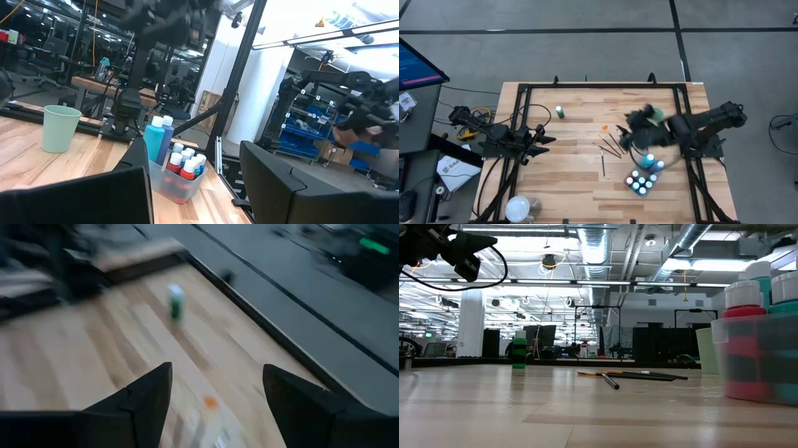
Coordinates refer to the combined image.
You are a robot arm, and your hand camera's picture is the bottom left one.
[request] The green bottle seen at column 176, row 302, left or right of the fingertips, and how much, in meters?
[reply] Left by 0.069 meters.
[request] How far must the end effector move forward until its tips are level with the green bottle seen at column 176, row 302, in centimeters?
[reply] About 40.3 centimeters.
